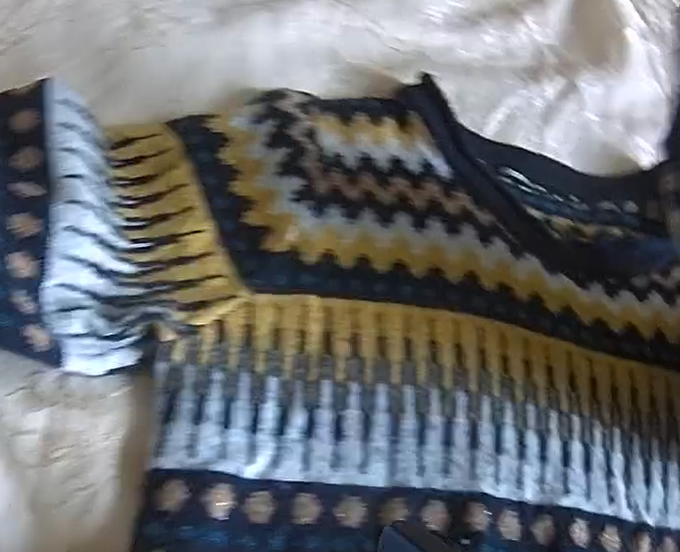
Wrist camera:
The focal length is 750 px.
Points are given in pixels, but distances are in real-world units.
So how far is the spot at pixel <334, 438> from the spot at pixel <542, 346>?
Around 4.7 inches

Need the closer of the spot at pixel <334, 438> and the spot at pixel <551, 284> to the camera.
The spot at pixel <334, 438>

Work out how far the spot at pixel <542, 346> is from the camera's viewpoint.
Around 13.4 inches

